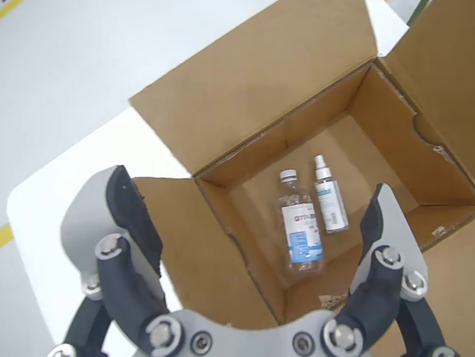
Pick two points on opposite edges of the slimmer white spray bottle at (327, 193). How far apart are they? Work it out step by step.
Real span ≈ 14.0 cm
Edges: (318, 155), (338, 232)
Span in pixels = sqrt((338 - 318)^2 + (232 - 155)^2) = 80 px
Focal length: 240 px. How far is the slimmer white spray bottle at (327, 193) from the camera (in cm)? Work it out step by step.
Depth = focal length * real span / span in pixels = 240 * 14.0 / 80 = 42.0 cm
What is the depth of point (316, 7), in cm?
27.6
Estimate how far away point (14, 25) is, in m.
1.438
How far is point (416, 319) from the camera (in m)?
0.075
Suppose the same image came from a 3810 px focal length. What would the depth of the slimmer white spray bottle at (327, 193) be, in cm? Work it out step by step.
Depth = focal length * real span / span in pixels = 3810 * 14.0 / 80 = 666.8 cm
